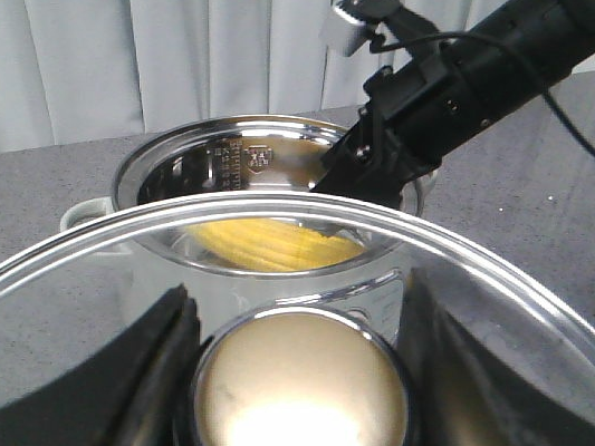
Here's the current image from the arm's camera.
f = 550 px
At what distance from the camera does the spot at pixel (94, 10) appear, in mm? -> 660 mm, roughly.
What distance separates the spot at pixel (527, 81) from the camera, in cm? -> Approximately 30.9 cm.
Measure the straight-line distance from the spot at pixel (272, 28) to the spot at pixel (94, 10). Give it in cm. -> ~24.0 cm
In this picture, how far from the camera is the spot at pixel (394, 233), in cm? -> Roughly 19.2 cm from the viewpoint.
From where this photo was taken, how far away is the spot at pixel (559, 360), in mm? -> Roughly 164 mm.
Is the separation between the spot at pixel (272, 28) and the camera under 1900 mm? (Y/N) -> Y
